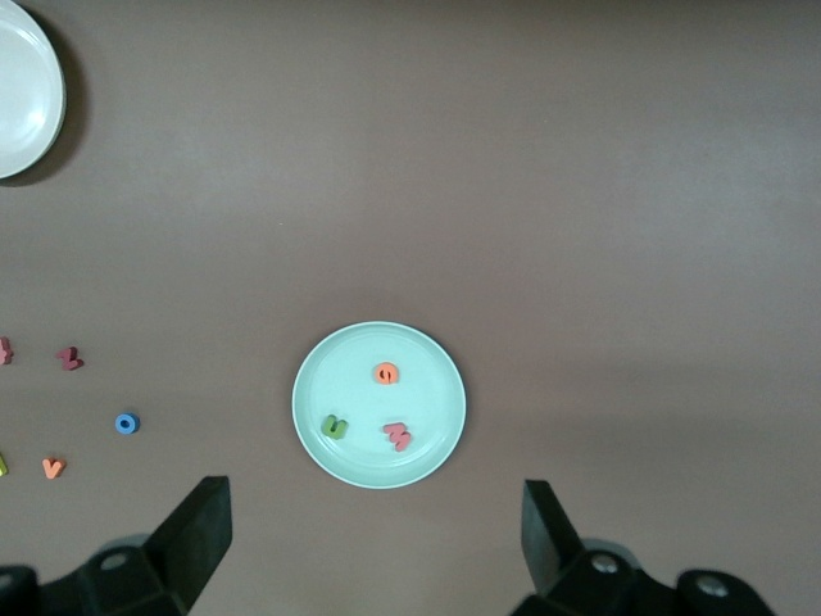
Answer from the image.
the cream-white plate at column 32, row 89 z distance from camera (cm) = 55.0
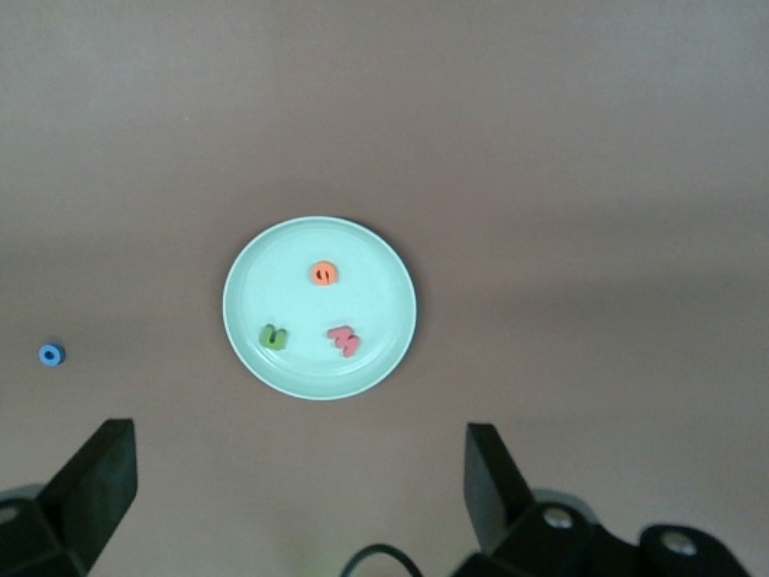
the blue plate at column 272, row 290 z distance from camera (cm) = 59.2
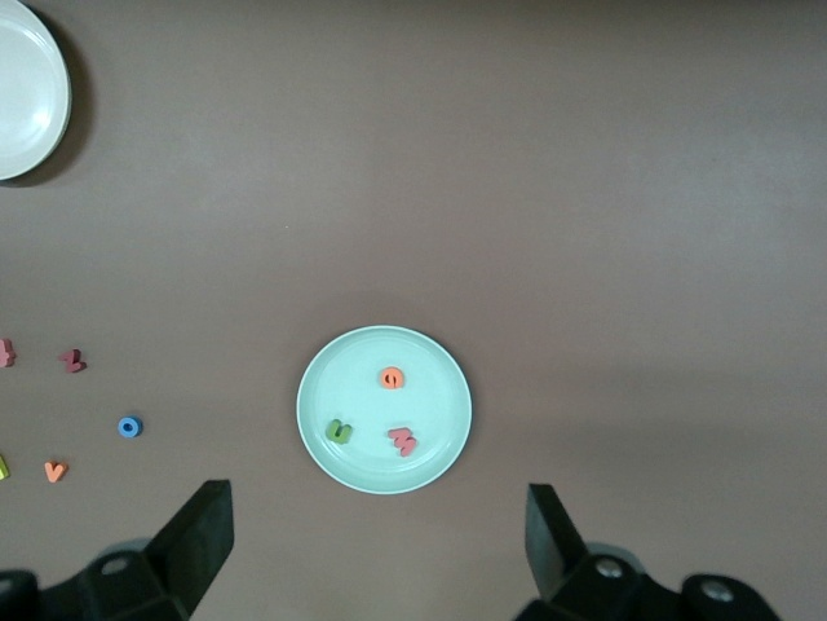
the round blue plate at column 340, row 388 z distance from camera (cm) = 58.3
